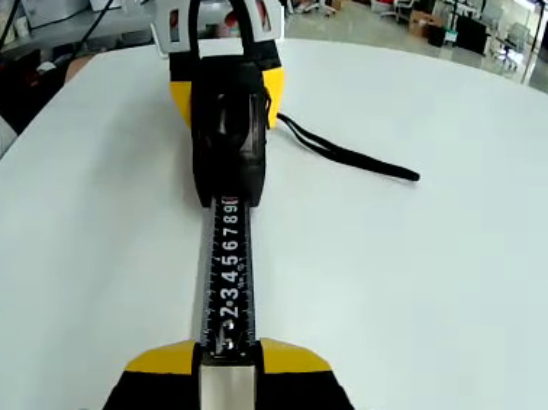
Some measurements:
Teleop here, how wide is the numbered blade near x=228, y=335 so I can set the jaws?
2.1 cm
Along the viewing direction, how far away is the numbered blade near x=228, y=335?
11.8 cm
